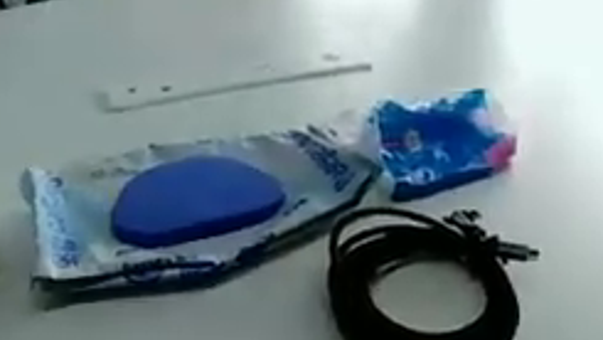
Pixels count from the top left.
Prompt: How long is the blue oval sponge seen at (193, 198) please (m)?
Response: 0.107

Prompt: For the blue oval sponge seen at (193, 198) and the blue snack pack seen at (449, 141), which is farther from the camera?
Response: blue snack pack

